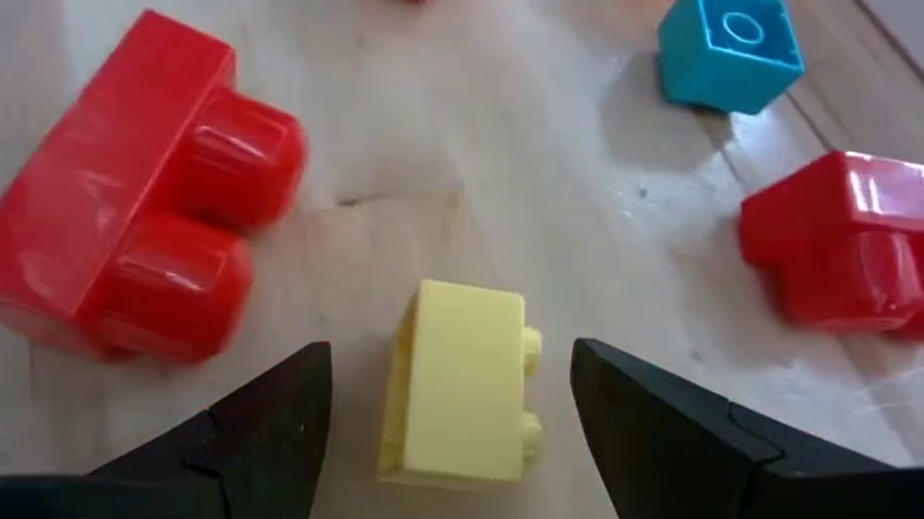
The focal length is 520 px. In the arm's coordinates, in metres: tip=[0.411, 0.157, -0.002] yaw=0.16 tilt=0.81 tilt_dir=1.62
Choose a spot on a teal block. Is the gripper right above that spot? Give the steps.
Teal block: at (730, 49)
Spot straight below the gripper: (464, 369)
Error right in the image: about 0.084 m
Error up in the image: about 0.100 m
Image right, in the arm's axes = (cos(yaw), sin(yaw)) = (cos(0.16), sin(0.16)) = (0.987, 0.159)
Image up, in the arm's axes = (-sin(yaw), cos(yaw)) = (-0.159, 0.987)
Move = error right * image right + error up * image up = 0.084 * (0.987, 0.159) + 0.100 * (-0.159, 0.987) = (0.067, 0.112) m
Goal = tip + move = (0.411, 0.157) + (0.067, 0.112) = (0.478, 0.269) m
Distance to move = sqrt(0.067^2 + 0.112^2) = 0.131 m
Lined up (within 0.02 m)? 0.131 >= 0.02, so no
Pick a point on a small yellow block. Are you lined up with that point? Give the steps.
Small yellow block: at (459, 382)
Spot straight below the gripper: (464, 369)
Error right in the image: about -0.006 m
Error up in the image: about -0.008 m
Image right, in the arm's axes = (cos(yaw), sin(yaw)) = (cos(0.16), sin(0.16)) = (0.987, 0.159)
Image up, in the arm's axes = (-sin(yaw), cos(yaw)) = (-0.159, 0.987)
Move = error right * image right + error up * image up = -0.006 * (0.987, 0.159) + (-0.008) * (-0.159, 0.987) = (-0.005, -0.009) m
Goal = tip + move = (0.411, 0.157) + (-0.005, -0.009) = (0.406, 0.148) m
Distance to move = sqrt((-0.005)^2 + (-0.009)^2) = 0.010 m
Lined up (within 0.02 m)? 0.010 < 0.02, so yes
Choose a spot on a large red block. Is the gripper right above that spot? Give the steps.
Large red block: at (121, 214)
Spot straight below the gripper: (464, 369)
Error right in the image: about -0.064 m
Error up in the image: about 0.017 m
Image right, in the arm's axes = (cos(yaw), sin(yaw)) = (cos(0.16), sin(0.16)) = (0.987, 0.159)
Image up, in the arm's axes = (-sin(yaw), cos(yaw)) = (-0.159, 0.987)
Move = error right * image right + error up * image up = -0.064 * (0.987, 0.159) + 0.017 * (-0.159, 0.987) = (-0.066, 0.007) m
Goal = tip + move = (0.411, 0.157) + (-0.066, 0.007) = (0.345, 0.164) m
Distance to move = sqrt((-0.066)^2 + 0.007^2) = 0.066 m
Lined up (within 0.02 m)? 0.066 >= 0.02, so no
